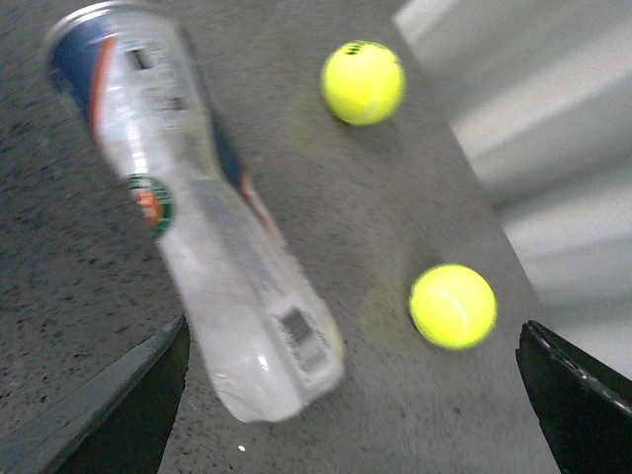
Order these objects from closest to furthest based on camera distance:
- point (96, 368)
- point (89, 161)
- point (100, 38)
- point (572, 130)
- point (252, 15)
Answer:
point (100, 38) < point (96, 368) < point (89, 161) < point (252, 15) < point (572, 130)

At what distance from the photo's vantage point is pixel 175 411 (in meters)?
0.093

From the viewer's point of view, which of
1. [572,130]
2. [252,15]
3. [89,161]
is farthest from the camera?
[572,130]

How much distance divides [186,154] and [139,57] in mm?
47

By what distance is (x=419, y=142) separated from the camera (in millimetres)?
428

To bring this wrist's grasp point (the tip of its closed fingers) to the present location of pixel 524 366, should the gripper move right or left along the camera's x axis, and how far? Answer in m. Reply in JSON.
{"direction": "right", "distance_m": 0.045}

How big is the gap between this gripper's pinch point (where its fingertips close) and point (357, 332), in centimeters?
20.3

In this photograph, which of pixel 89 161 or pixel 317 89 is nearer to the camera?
pixel 89 161

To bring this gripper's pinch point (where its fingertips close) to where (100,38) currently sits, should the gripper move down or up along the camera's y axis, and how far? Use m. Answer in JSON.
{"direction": "up", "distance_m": 0.111}

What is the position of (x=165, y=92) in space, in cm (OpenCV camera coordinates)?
(-7.0, -6.9, 18.1)

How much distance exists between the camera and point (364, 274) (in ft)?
1.049

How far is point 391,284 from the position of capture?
333mm

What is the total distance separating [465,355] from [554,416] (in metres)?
0.297

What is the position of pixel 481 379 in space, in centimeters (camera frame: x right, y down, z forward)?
(15.5, 12.9, 36.6)

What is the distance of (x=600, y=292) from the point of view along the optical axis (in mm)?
440

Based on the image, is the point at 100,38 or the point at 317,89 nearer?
the point at 100,38

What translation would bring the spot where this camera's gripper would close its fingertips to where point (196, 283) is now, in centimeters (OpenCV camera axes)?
(-6.2, -0.4, 7.6)

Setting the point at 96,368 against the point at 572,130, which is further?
the point at 572,130

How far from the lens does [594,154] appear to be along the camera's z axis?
0.399m

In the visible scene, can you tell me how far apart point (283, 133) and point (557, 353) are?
0.870ft

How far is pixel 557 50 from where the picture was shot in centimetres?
39.8

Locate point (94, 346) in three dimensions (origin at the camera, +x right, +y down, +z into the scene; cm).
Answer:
(-11.1, 5.2, 19.5)

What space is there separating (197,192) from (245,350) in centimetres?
7.5

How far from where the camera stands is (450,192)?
17.24 inches

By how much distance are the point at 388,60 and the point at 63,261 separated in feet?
0.880

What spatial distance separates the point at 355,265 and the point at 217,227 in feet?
0.515

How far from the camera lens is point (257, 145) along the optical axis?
0.969ft
